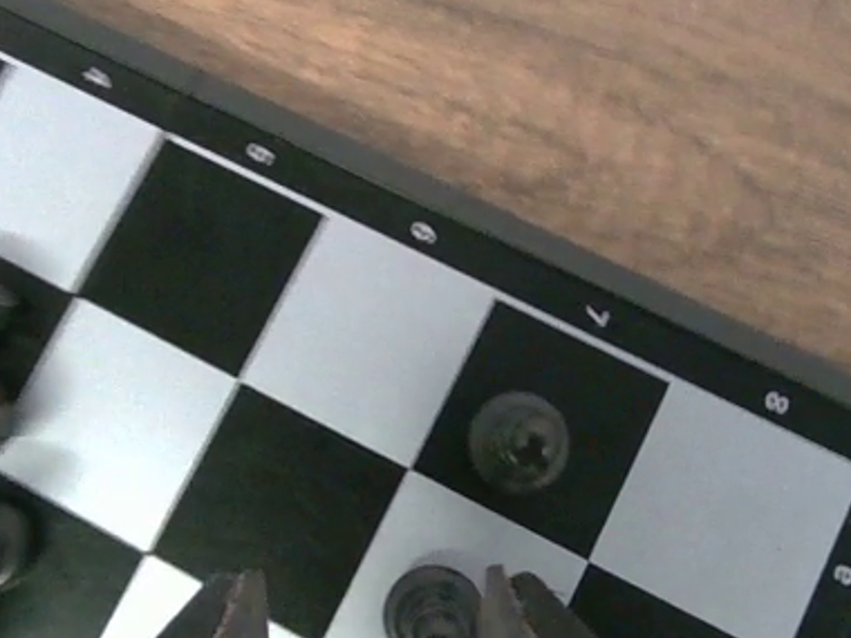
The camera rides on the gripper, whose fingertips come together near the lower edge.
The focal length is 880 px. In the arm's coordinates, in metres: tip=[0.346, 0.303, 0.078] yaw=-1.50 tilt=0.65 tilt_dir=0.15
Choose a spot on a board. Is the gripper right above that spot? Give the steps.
Board: pixel (276, 321)
Spot straight below the gripper: (388, 587)
Offset right in the image: about -0.019 m
Offset up in the image: about 0.043 m
Image right, in the arm's axes = (cos(yaw), sin(yaw)) = (cos(-1.50), sin(-1.50)) = (0.071, -0.997)
Image up, in the arm's axes = (-sin(yaw), cos(yaw)) = (0.997, 0.071)
Move = offset right * image right + offset up * image up = -0.019 * (0.071, -0.997) + 0.043 * (0.997, 0.071) = (0.042, 0.022) m
New position = tip + move = (0.346, 0.303) + (0.042, 0.022) = (0.388, 0.325) m
Length of the move = sqrt(0.042^2 + 0.022^2) = 0.047 m
Lined up (within 0.02 m)? 0.047 >= 0.02, so no
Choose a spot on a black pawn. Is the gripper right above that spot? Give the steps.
Black pawn: pixel (520, 444)
Spot straight below the gripper: (388, 587)
Offset right in the image: about 0.020 m
Offset up in the image: about 0.022 m
Image right, in the arm's axes = (cos(yaw), sin(yaw)) = (cos(-1.50), sin(-1.50)) = (0.071, -0.997)
Image up, in the arm's axes = (-sin(yaw), cos(yaw)) = (0.997, 0.071)
Move = offset right * image right + offset up * image up = 0.020 * (0.071, -0.997) + 0.022 * (0.997, 0.071) = (0.023, -0.018) m
New position = tip + move = (0.346, 0.303) + (0.023, -0.018) = (0.369, 0.285) m
Length of the move = sqrt(0.023^2 + (-0.018)^2) = 0.029 m
Lined up (within 0.02 m)? 0.029 >= 0.02, so no
